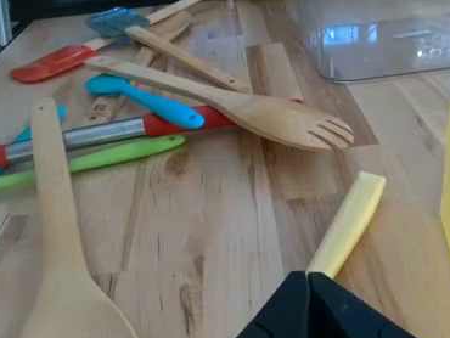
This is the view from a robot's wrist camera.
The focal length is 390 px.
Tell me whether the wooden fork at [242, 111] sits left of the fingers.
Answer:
yes
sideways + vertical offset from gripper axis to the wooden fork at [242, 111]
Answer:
Go 34 mm to the left and 27 mm up.
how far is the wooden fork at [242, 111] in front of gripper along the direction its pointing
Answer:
204 mm from the fingertips.
